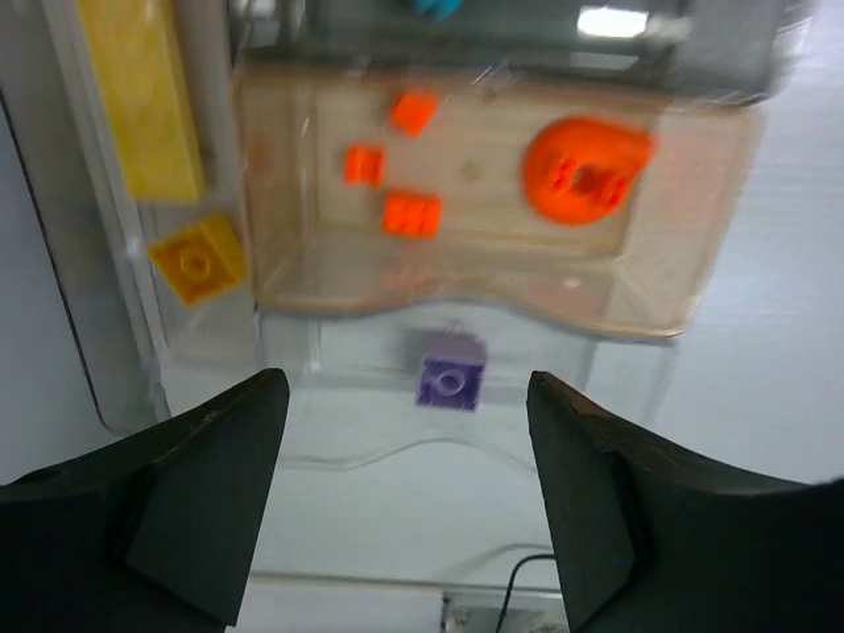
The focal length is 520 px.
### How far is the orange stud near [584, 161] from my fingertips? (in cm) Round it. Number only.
12

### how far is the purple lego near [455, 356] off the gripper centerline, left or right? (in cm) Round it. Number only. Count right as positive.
2

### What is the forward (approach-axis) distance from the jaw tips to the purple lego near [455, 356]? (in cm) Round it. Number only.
6

